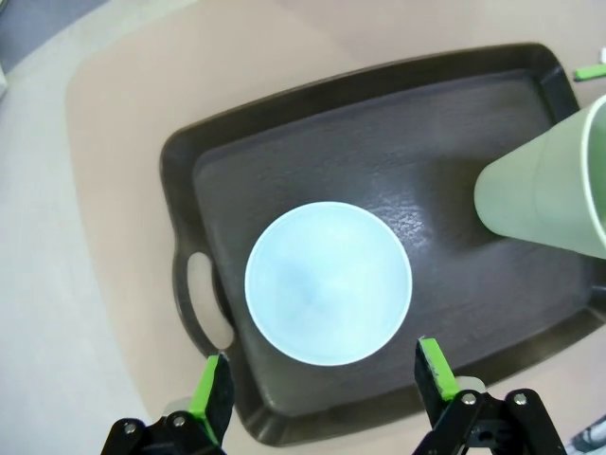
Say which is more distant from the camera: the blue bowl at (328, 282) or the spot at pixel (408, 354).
The spot at pixel (408, 354).
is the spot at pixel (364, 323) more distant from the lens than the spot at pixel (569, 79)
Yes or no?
No.
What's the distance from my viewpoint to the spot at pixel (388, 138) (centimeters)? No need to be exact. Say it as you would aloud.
Twenty-eight centimetres.
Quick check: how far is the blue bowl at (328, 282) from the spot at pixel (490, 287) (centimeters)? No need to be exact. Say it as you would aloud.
Seventeen centimetres.
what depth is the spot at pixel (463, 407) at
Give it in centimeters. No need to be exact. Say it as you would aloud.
Nine centimetres.
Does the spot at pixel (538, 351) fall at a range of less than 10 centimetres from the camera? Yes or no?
No.
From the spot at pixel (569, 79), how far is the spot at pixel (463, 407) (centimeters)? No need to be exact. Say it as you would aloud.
Forty-two centimetres.
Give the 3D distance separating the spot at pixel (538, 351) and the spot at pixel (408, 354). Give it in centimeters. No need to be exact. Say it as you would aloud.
Fifteen centimetres.
